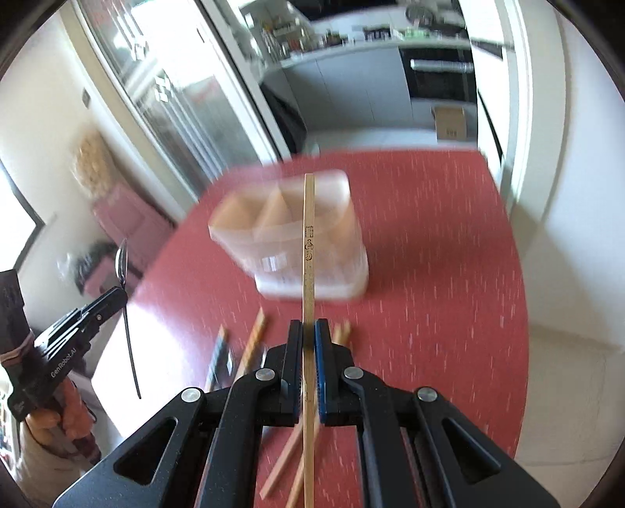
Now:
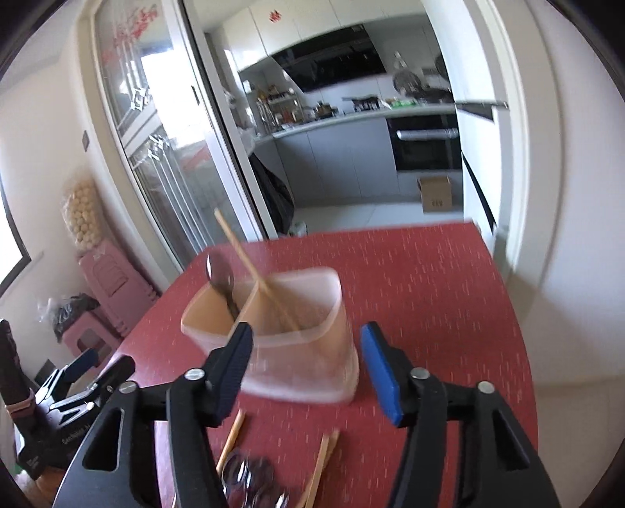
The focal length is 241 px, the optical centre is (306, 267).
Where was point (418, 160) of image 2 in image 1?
[432, 90]
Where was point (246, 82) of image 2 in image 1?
[248, 15]
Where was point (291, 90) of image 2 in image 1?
[297, 20]
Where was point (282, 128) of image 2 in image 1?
[290, 56]
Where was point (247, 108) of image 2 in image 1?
[251, 40]
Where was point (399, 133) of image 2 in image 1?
[413, 63]
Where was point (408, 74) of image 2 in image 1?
[421, 8]
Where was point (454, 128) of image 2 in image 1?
[470, 63]
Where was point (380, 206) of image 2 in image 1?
[393, 132]
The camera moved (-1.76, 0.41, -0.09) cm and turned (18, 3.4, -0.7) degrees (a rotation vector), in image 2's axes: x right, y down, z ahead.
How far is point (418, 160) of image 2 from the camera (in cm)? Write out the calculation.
In image 1: (432, 90)
Lens distortion: too large to triangulate
Depth ~ 154.8 cm
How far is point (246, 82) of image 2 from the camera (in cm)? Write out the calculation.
In image 1: (248, 15)
Lens distortion: too large to triangulate
Depth ~ 187.2 cm
